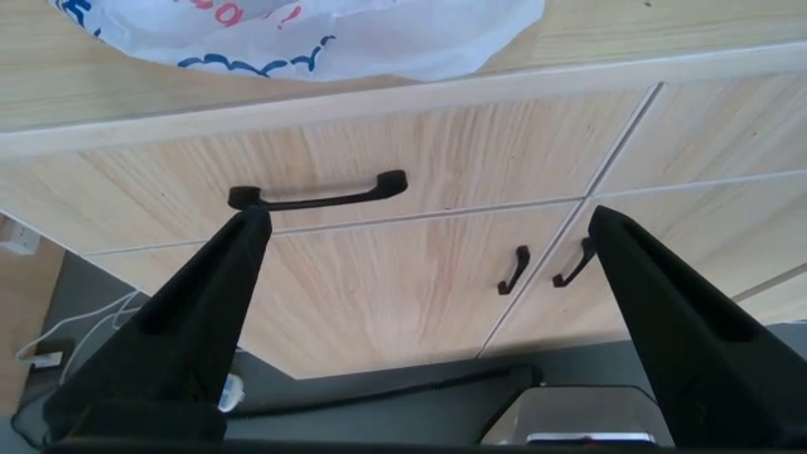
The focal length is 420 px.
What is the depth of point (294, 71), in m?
0.185
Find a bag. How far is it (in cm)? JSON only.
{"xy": [307, 39], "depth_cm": 18.6}
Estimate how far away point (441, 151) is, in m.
0.292
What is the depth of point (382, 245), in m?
0.407
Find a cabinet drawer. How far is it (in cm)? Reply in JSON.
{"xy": [376, 298], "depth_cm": 53.7}
